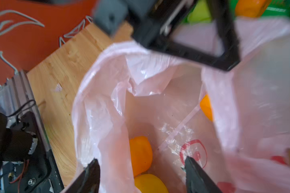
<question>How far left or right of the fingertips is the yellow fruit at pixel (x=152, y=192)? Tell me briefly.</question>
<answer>15 mm right, roughly.</answer>
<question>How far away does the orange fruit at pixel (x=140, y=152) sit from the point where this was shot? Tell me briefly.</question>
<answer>About 211 mm.</answer>
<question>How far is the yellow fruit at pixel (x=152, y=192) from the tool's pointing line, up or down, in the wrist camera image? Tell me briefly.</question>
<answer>Roughly 110 mm down.</answer>
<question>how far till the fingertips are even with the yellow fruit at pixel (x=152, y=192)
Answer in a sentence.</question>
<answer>I'd say 40 mm.</answer>
